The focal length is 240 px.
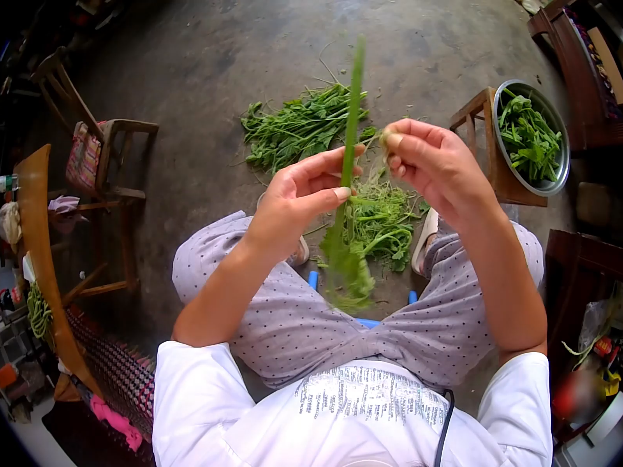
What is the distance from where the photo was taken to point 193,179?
806 millimetres

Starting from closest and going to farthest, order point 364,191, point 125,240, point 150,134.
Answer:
point 364,191, point 150,134, point 125,240

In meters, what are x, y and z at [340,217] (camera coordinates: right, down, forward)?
(0.029, -0.017, 0.245)

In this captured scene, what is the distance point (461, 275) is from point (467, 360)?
0.147 metres

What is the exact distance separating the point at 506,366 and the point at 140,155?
4.187 feet

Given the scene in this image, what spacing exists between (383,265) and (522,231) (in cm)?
52.5

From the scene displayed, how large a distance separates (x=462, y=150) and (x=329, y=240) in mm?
166

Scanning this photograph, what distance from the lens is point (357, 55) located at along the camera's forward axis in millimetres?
195

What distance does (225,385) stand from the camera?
0.739 ft

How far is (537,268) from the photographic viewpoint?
21.5 centimetres

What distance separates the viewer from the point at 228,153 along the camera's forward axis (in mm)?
760

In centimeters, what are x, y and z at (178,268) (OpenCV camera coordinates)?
(-20.3, 5.2, 32.1)

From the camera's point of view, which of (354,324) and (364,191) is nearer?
(354,324)

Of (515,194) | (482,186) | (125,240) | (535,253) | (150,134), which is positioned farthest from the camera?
(125,240)

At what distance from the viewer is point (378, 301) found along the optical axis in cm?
78.1

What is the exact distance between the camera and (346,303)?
12.24 inches

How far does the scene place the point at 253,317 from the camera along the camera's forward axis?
359 mm

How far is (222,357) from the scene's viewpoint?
26.3 centimetres

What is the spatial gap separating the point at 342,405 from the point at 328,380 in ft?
0.140

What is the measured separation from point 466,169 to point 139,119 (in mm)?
1255

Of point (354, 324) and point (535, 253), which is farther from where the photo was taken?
point (354, 324)

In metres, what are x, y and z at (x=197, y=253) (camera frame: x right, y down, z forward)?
(-0.170, 0.030, 0.328)
